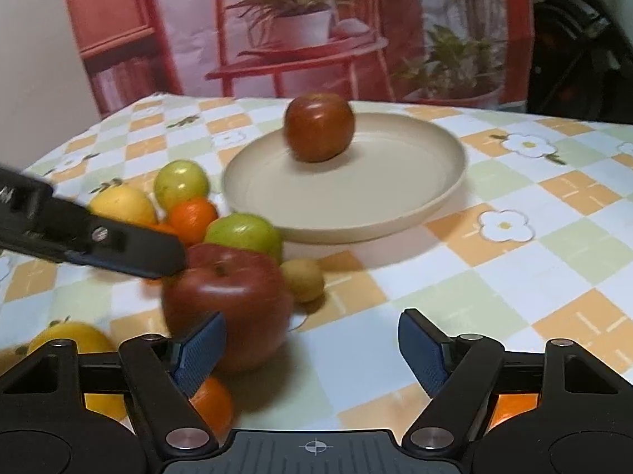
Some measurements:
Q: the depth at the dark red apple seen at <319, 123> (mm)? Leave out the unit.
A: 342
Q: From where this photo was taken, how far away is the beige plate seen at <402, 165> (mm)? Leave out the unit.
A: 338
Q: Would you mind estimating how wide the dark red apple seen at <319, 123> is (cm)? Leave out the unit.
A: 6.2
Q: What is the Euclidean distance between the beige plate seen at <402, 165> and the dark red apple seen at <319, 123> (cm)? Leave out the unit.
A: 7.8
